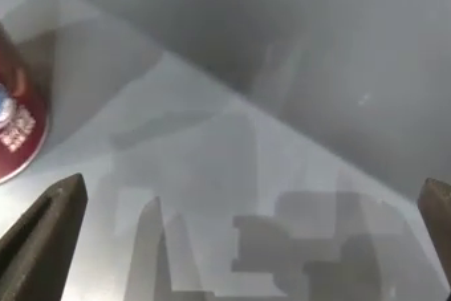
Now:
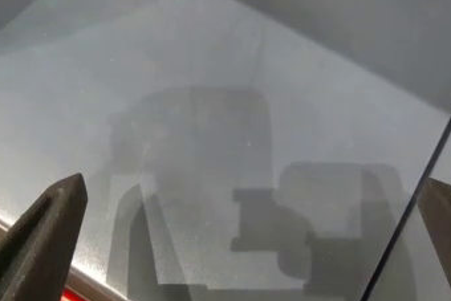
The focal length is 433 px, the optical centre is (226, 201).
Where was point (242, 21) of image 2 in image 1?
[284, 141]
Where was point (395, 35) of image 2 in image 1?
[424, 159]
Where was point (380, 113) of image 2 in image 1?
[409, 235]
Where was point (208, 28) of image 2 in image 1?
[254, 146]
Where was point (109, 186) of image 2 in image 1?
[160, 298]
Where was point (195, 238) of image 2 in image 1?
out of view
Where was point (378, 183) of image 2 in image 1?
out of view
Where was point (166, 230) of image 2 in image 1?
out of view
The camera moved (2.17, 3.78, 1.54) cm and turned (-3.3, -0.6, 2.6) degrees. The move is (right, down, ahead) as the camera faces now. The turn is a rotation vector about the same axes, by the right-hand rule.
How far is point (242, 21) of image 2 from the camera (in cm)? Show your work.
Match in image 1: (284, 141)
Lens distortion: small
Corrected for the turn = (284, 141) rotated by (3.3, 0.6, -2.6) degrees = (286, 113)
Parallax in y = 113 - 21 = 92 px
Pixels from centre = 113 - 201 = -88 px
Depth = (focal length * move down - pixels from centre * move ahead) / parallax = (433 * 3.78 - (-88) * 1.54) / 92 = (1636.74 - (-135.52)) / 92 = 1772.26 / 92 = 19.3 cm
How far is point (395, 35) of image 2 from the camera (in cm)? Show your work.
Match in image 1: (424, 159)
Lens distortion: small
Corrected for the turn = (424, 159) rotated by (3.3, 0.6, -2.6) degrees = (428, 124)
Parallax in y = 124 - 35 = 89 px
Pixels from centre = 124 - 201 = -77 px
Depth = (focal length * move down - pixels from centre * move ahead) / parallax = (433 * 3.78 - (-77) * 1.54) / 89 = (1636.74 - (-118.58)) / 89 = 1755.32 / 89 = 19.7 cm
